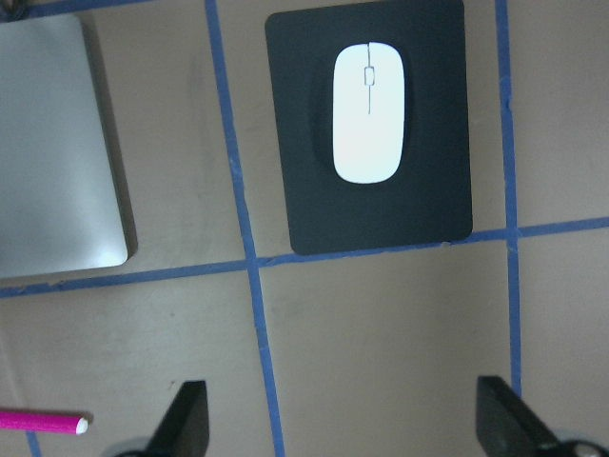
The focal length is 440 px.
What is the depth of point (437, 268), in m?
0.405
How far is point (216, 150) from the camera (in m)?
0.384
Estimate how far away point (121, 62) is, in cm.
36.9
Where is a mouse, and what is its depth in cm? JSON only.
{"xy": [368, 85], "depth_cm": 35.5}
